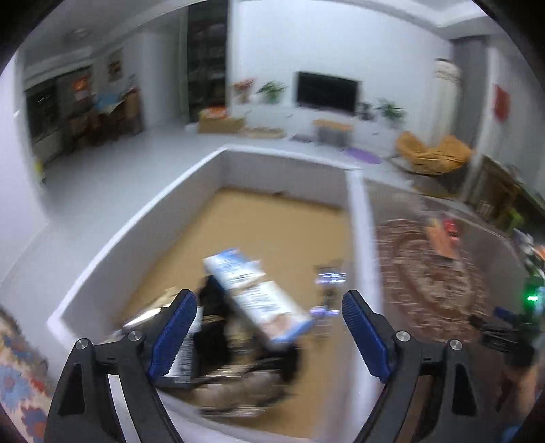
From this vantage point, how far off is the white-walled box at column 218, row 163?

45.0 centimeters

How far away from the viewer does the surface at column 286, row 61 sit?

217.4 centimeters

